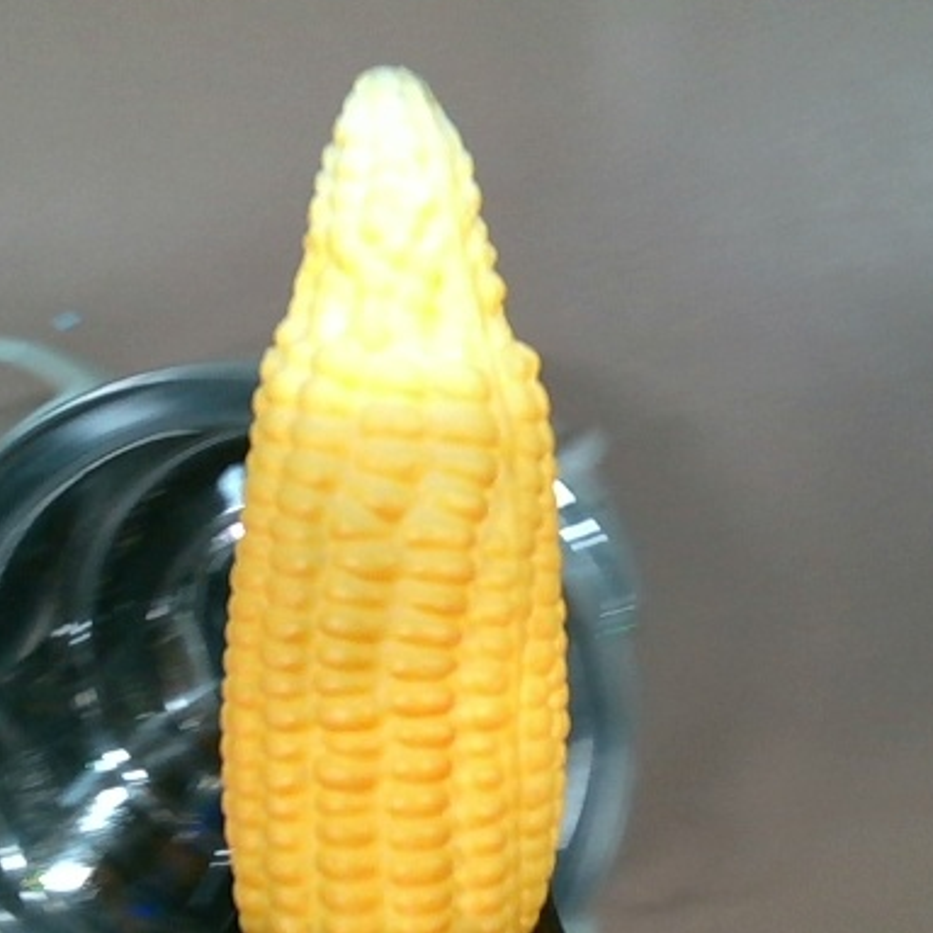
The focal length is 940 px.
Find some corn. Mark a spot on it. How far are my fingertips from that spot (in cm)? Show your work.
Where the fingertips would meet: at (405, 892), depth ~ 16.4 cm
Corn: at (394, 662), depth ~ 11.1 cm
Ahead = object depth - fingertip depth = 11.1 - 16.4 = -5.3 cm
Right of the fingertips ~ 0.2 cm
Down from the fingertips ~ -4.7 cm
Straight-line distance = sqrt(ahead**2 + right**2 + down**2) = sqrt((-5.3)**2 + 0.2**2 + (-4.7)**2) = 7.1 cm
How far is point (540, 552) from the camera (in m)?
0.12
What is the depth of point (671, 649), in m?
0.42
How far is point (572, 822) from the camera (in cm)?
29.6
